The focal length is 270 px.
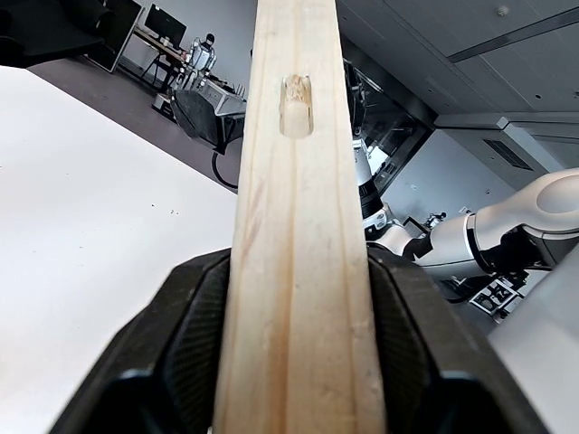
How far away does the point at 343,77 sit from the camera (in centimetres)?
10.9

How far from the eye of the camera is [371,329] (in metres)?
0.07

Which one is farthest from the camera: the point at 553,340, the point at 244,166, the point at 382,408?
the point at 553,340

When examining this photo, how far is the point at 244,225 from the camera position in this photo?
3.27 inches

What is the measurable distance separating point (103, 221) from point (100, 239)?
34 mm

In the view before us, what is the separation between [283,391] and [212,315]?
0.98 inches

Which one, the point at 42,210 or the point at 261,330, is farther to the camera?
the point at 42,210

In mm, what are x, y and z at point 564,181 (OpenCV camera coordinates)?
(229, -47, 231)

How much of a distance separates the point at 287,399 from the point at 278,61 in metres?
0.12

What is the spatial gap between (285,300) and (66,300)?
24.6 centimetres

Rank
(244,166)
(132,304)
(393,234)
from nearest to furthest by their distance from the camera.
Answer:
1. (244,166)
2. (132,304)
3. (393,234)

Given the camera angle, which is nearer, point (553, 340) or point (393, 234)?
point (553, 340)

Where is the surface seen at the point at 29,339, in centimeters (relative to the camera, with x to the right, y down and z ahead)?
(-18.7, 7.2, 19.0)

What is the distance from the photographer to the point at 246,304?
73mm

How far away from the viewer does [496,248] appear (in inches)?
10.41

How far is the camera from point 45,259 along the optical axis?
0.25m

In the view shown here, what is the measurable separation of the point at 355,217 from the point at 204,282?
4.7cm

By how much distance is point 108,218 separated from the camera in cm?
34.0

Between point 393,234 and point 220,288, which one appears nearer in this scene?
point 220,288

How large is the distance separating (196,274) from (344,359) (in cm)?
4.2

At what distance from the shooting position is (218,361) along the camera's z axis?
0.07m

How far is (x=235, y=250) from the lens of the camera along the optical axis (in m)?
0.08

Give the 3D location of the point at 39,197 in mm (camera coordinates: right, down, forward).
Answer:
(-284, -44, 303)
